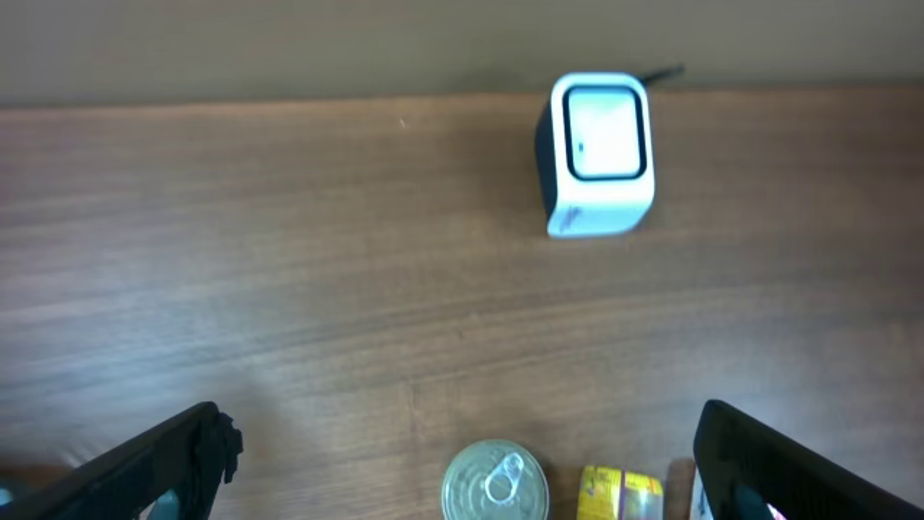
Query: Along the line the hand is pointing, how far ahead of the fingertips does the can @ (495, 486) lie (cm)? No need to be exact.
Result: Approx. 15 cm.
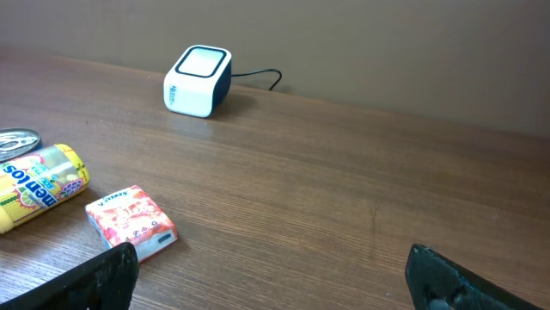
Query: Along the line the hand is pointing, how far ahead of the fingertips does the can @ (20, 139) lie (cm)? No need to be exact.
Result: Approx. 23 cm.
